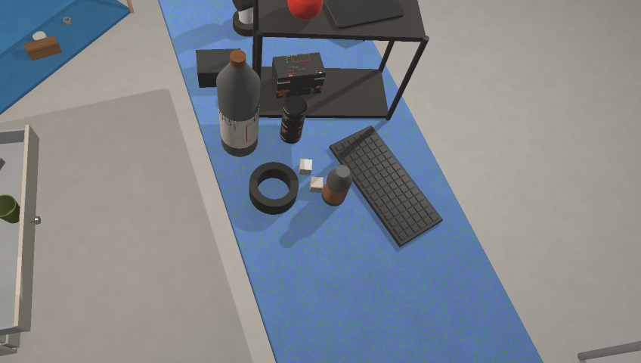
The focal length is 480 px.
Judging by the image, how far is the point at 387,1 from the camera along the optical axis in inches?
40.06

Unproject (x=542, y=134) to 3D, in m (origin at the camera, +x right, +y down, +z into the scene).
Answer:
(1.073, -0.228, 2.320)

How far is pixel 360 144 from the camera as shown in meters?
1.198

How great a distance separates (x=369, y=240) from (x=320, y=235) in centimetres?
11.3

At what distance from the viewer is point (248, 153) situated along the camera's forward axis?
1.155 meters

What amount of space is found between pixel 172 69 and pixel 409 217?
149.8 centimetres

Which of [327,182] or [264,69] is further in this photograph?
[264,69]

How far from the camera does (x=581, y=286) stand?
1.996 m

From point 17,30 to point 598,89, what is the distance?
270.2 cm

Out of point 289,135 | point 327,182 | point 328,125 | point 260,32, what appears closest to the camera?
point 260,32

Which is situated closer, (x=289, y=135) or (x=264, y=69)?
(x=289, y=135)

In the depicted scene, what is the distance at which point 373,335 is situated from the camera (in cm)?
101.4

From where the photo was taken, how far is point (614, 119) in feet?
7.968

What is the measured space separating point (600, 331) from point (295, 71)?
5.401ft

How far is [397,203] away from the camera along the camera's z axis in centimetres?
114.1

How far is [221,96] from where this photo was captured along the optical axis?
3.154ft

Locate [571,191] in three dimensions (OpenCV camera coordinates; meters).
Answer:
(1.151, 0.047, 2.197)
